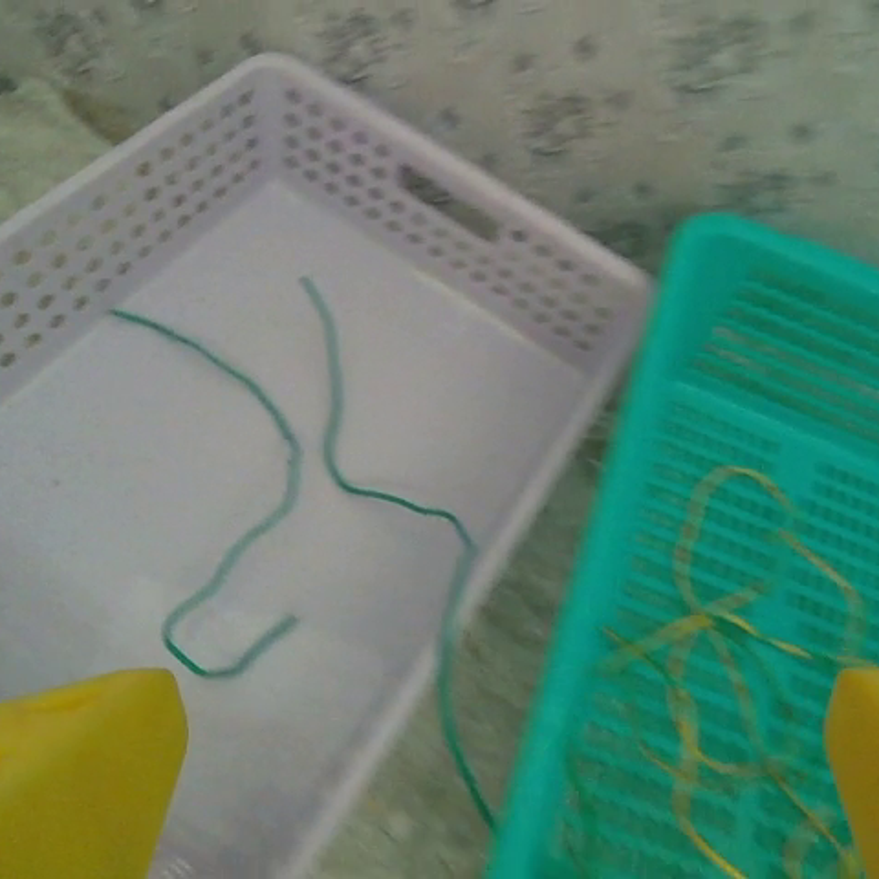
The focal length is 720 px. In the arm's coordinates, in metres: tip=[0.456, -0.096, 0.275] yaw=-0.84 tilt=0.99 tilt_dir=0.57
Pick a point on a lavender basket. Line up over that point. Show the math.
Lavender basket: at (65, 312)
Where the gripper would land: (360, 806)
Gap right in the picture: about -0.169 m
Gap up in the picture: about 0.215 m
Picture right, in the arm's axes = (cos(yaw), sin(yaw)) = (cos(-0.84), sin(-0.84)) = (0.667, -0.745)
Picture up, in the arm's axes = (-sin(yaw), cos(yaw)) = (0.745, 0.667)
Move = gap right * picture right + gap up * picture up = -0.169 * (0.667, -0.745) + 0.215 * (0.745, 0.667) = (0.047, 0.269) m
New position = tip + move = (0.456, -0.096) + (0.047, 0.269) = (0.503, 0.173) m
Length of the move = sqrt(0.047^2 + 0.269^2) = 0.273 m
Lined up already (within 0.02 m)? 0.273 >= 0.02, so no
